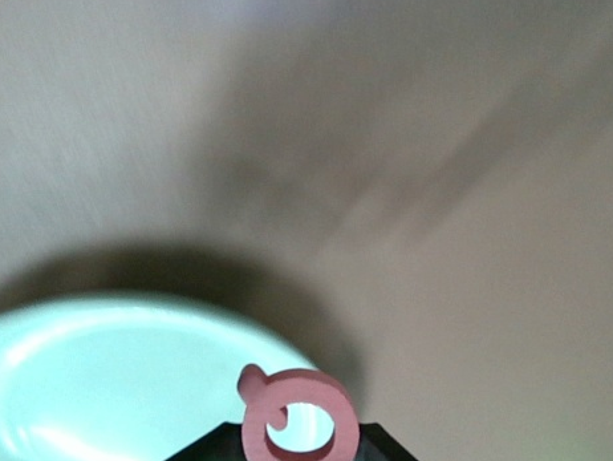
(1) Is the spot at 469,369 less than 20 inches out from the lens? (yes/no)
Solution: Yes
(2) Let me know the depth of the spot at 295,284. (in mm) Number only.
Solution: 225
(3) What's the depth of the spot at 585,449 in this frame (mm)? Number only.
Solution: 305
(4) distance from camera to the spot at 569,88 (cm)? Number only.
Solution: 19.3
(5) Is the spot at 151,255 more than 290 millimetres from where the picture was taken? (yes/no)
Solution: No
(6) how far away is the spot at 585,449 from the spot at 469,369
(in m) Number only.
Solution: 0.119
